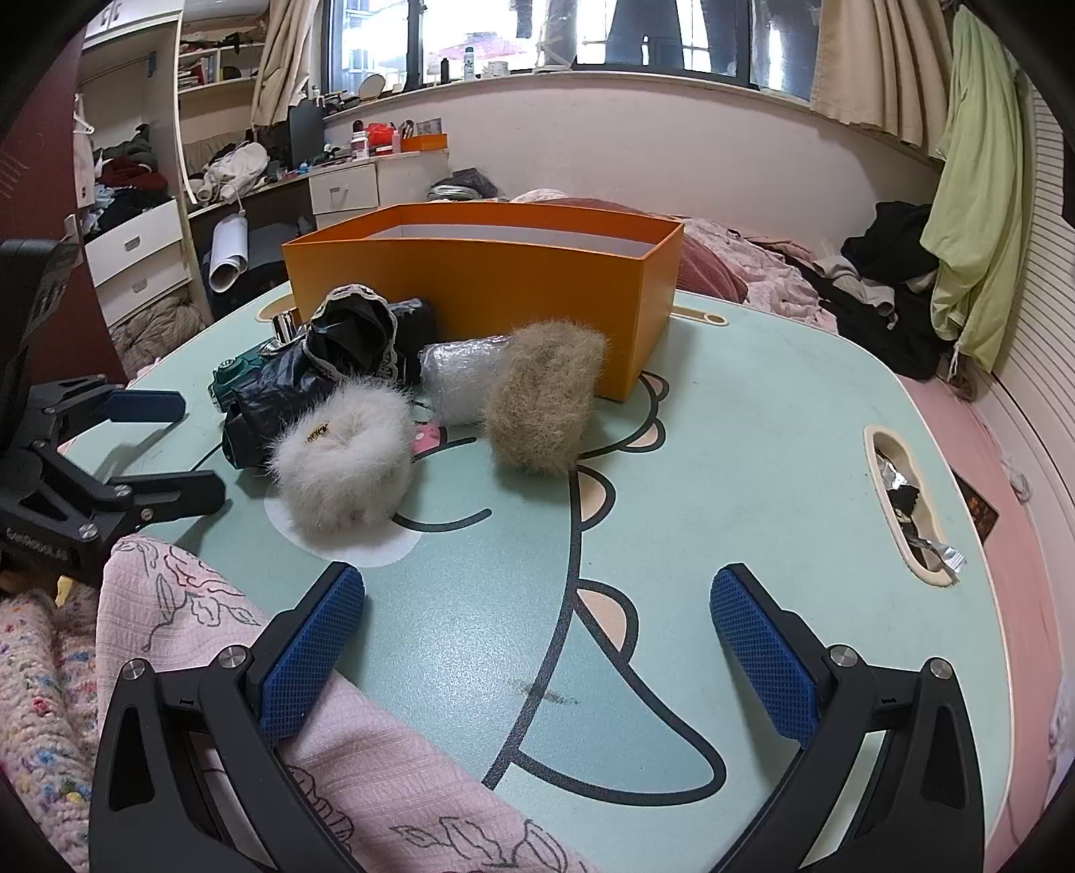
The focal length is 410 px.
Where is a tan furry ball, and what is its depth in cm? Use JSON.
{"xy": [539, 404], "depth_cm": 13.4}
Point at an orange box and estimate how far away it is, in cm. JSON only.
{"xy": [494, 268], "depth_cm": 16.9}
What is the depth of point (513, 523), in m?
0.134
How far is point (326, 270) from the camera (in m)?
0.207
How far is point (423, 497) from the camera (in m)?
0.139
